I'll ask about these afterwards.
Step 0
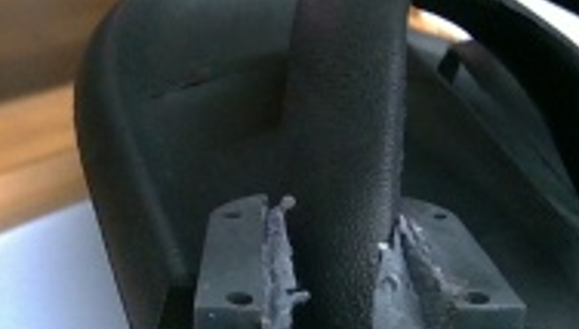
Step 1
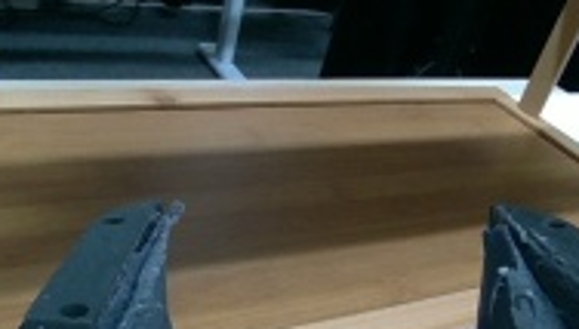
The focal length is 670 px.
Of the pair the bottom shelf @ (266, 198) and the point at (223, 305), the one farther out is the bottom shelf @ (266, 198).
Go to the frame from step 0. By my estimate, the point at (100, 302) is 0.225 m from the camera.
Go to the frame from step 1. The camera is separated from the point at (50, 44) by 2.002 m.
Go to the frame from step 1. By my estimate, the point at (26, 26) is 2.071 m from the camera.
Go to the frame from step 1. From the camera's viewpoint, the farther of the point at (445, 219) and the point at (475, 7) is the point at (475, 7).
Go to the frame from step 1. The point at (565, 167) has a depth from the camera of 0.474 m.
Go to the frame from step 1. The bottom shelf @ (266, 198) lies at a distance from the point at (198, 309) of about 0.095 m.
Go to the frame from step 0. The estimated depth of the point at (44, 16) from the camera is 0.355 m.
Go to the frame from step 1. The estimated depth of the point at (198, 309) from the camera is 0.267 m.
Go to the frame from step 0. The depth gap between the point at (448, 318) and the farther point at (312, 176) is 0.039 m.
